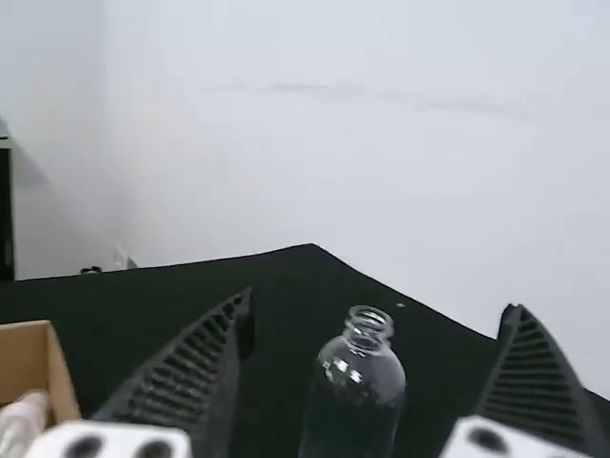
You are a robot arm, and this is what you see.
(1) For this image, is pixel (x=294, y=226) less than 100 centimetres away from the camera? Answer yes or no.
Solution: Yes.
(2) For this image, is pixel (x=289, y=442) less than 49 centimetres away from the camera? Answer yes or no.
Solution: Yes.
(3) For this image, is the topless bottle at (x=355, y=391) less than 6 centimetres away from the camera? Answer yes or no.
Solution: No.
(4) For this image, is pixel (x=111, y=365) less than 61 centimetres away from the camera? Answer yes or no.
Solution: Yes.
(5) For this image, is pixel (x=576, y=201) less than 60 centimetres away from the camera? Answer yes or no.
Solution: Yes.
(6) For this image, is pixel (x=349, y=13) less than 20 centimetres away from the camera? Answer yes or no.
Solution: No.
